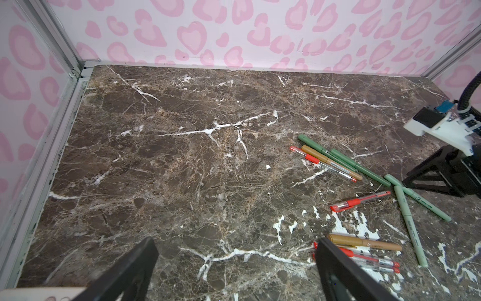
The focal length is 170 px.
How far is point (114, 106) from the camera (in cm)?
35.5
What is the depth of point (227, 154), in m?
0.342
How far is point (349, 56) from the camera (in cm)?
55.2
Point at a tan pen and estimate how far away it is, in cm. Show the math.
Position in the image: (306, 148)
Edges: (302, 146), (361, 179)
Span in the image = sqrt((361 - 302)^2 + (179 - 146)^2) = 68 px
True span ≈ 14.0 cm
Depth = focal length * true span / span in the image = 170 * 14.0 / 68 = 35.0 cm
